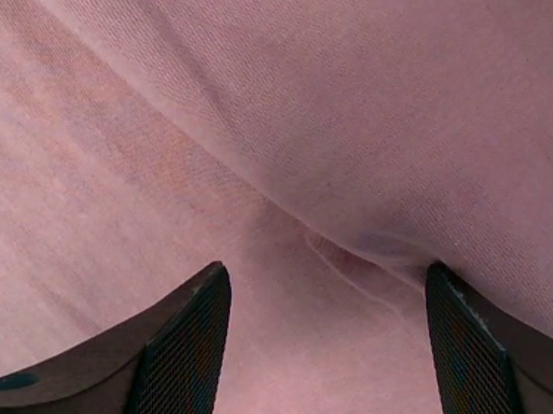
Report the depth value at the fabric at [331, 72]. 5.4 inches
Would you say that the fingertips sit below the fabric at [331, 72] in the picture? yes
